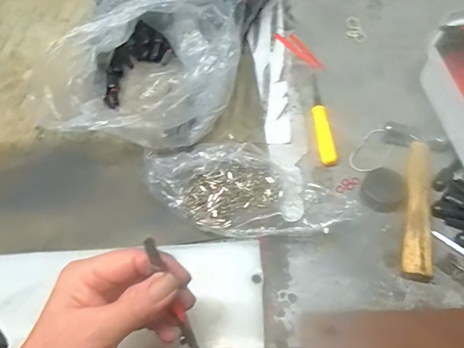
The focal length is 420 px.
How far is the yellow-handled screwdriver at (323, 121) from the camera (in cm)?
45.4
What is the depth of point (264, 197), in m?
0.39
